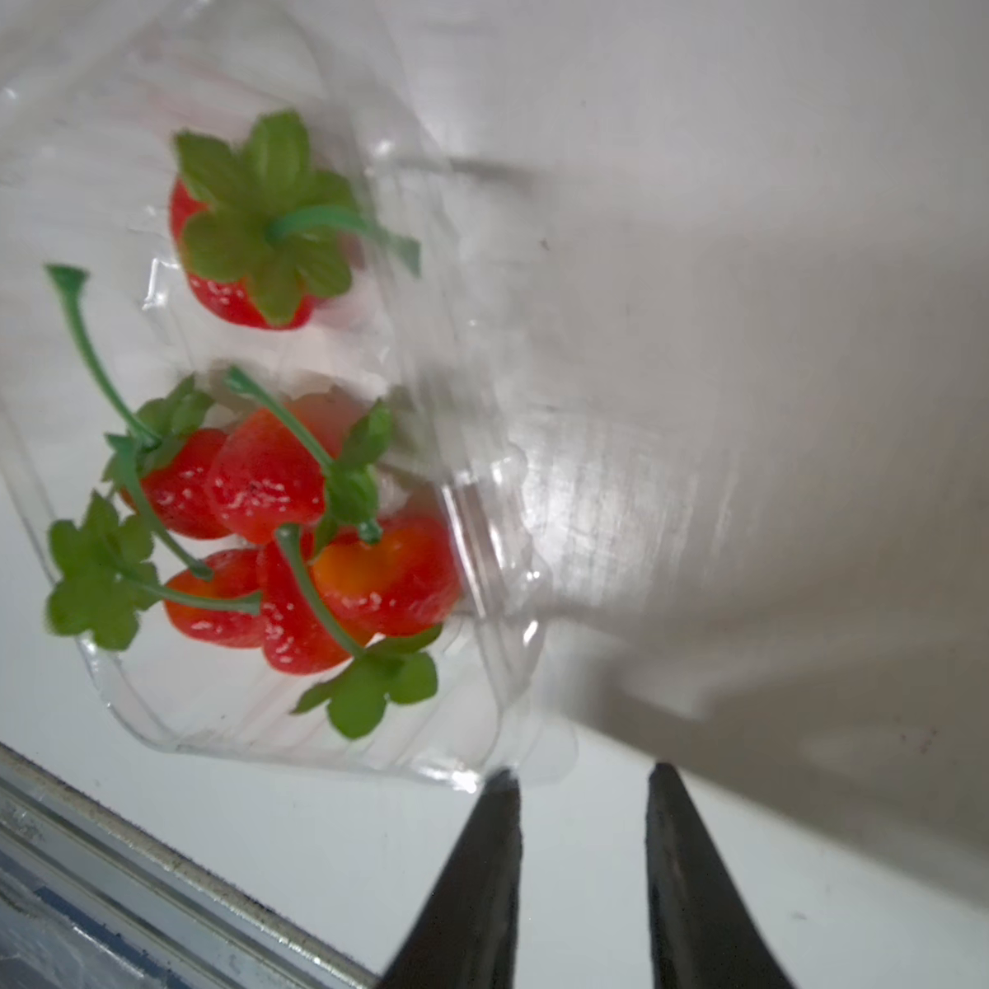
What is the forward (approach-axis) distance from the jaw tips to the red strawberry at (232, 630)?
roughly 25 mm

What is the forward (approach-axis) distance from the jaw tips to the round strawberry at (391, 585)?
roughly 14 mm

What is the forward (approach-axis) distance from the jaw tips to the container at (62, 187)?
roughly 61 mm

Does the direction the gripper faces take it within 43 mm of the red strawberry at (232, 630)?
no

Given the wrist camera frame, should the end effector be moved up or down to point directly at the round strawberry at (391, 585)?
up

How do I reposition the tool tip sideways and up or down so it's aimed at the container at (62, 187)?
left 101 mm; up 89 mm

